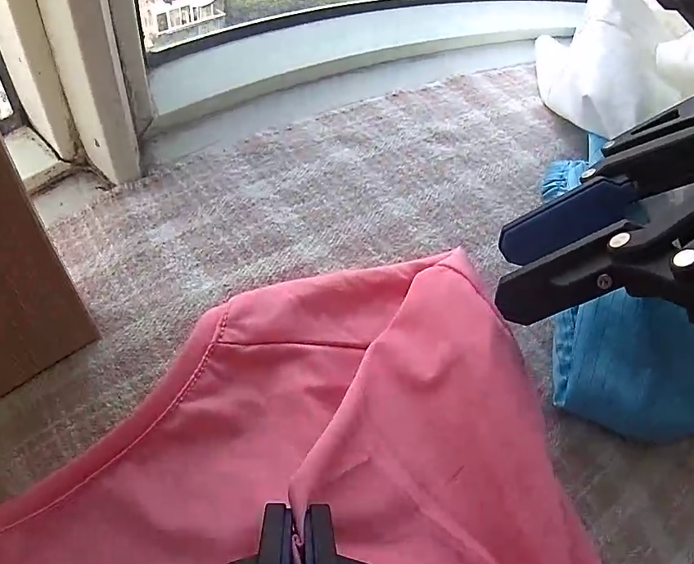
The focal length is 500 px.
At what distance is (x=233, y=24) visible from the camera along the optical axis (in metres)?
0.29

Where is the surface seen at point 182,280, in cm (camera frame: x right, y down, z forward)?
(-7.4, -0.2, 21.9)

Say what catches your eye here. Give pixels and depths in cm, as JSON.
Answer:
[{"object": "pink garment", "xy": [160, 510], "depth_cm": 14.8}, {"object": "checked mat", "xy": [307, 191], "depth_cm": 25.8}]

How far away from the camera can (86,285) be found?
21.3 centimetres

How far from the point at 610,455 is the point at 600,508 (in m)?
0.03

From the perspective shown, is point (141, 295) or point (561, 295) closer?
point (561, 295)

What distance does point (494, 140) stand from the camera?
30.7 centimetres

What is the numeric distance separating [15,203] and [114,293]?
74 millimetres

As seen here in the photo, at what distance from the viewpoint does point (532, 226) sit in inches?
6.92

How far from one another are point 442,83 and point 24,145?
0.886ft

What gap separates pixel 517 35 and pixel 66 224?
0.38m

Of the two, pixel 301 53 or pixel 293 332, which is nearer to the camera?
pixel 293 332

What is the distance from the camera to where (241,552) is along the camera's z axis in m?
0.14

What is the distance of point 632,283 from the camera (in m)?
0.13

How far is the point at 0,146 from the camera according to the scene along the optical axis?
0.13 m

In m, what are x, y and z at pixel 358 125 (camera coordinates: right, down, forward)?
(0.008, -0.095, 0.295)

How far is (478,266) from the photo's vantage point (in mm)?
245

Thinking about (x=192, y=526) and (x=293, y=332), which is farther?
(x=293, y=332)
